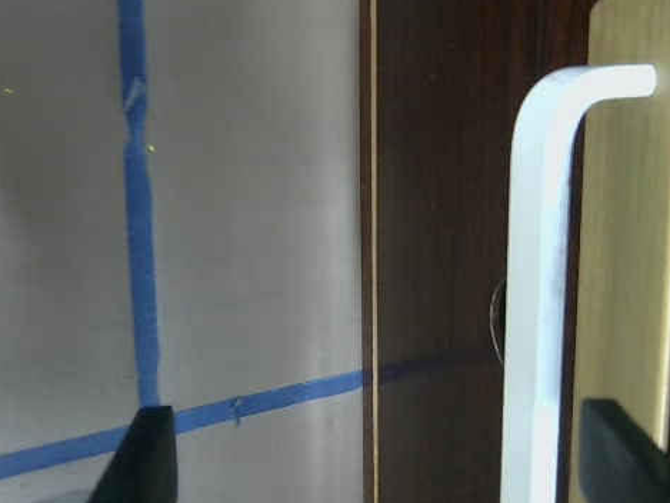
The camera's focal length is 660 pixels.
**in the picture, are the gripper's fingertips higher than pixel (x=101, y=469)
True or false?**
true

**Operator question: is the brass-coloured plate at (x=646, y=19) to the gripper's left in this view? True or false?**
false

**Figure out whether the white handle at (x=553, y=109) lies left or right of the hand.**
right

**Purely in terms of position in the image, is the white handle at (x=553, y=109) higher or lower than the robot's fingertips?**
higher

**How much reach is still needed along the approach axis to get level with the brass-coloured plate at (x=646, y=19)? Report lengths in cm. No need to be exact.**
2 centimeters

